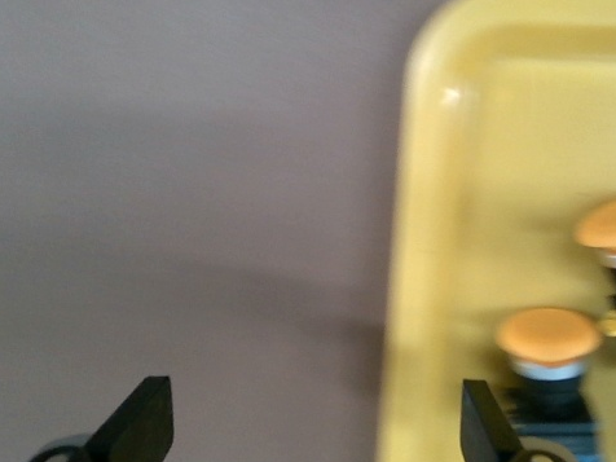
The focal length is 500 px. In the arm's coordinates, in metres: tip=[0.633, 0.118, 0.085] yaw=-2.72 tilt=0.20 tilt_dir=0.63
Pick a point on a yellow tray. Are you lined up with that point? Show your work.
Yellow tray: at (559, 100)
Going straight down, the gripper lands at: (365, 300)
Error right in the image ~ 0.087 m
Error up in the image ~ 0.096 m
Image right, in the arm's axes = (cos(yaw), sin(yaw)) = (cos(-2.72), sin(-2.72)) = (-0.912, -0.409)
Image up, in the arm's axes = (-sin(yaw), cos(yaw)) = (0.409, -0.912)
Move = error right * image right + error up * image up = 0.087 * (-0.912, -0.409) + 0.096 * (0.409, -0.912) = (-0.040, -0.123) m
Goal = tip + move = (0.633, 0.118) + (-0.040, -0.123) = (0.593, -0.005) m
Distance to move = sqrt((-0.040)**2 + (-0.123)**2) = 0.129 m
Lined up (within 0.02 m)? 0.129 >= 0.02, so no
